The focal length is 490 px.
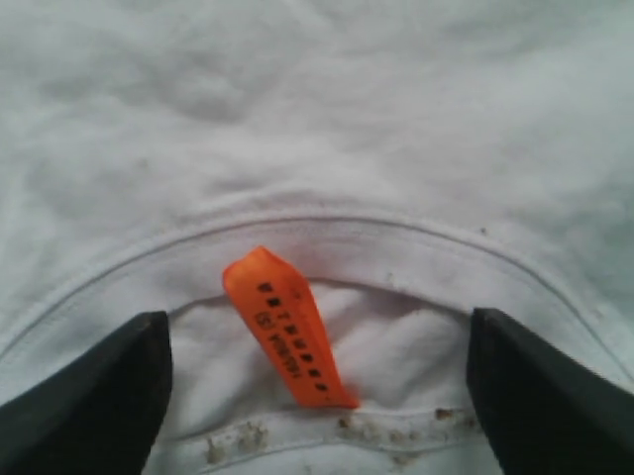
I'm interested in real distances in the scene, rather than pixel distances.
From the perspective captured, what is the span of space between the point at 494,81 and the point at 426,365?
7.8 cm

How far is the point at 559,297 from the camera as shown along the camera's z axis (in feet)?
0.427

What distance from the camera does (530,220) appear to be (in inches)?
5.10

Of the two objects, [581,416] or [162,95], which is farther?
[162,95]

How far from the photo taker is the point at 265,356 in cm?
13.2

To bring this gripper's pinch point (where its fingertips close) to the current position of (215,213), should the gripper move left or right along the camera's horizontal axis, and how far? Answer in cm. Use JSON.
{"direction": "left", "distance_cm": 2.8}

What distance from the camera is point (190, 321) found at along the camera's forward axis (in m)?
0.131

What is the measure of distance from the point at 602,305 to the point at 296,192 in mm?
87

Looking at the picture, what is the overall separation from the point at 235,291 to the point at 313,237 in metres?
0.026

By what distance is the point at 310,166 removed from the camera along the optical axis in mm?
129

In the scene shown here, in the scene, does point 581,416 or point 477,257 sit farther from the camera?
point 477,257

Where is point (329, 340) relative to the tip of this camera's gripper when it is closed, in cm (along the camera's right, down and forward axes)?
(0.2, 0.2, 1.2)

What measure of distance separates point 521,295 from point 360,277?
4.3 centimetres

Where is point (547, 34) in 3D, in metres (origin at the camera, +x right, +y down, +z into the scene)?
(0.061, -0.048, 0.130)

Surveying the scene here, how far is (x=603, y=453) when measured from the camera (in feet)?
0.222

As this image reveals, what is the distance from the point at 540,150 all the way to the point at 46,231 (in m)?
0.130

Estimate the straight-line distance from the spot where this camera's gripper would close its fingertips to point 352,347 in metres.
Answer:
0.014

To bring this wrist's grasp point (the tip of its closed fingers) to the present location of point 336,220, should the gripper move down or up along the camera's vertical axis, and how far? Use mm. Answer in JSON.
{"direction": "up", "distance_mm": 31}

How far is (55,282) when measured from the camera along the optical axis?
0.413 feet

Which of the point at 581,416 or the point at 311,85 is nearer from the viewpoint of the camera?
the point at 581,416

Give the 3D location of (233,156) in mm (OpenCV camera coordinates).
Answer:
(-22, -16, 129)

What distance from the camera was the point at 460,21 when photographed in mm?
130

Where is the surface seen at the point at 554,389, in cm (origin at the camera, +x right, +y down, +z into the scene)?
(4.0, 2.9, 8.2)

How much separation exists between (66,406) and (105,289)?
2.15 inches

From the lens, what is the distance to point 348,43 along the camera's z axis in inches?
5.09
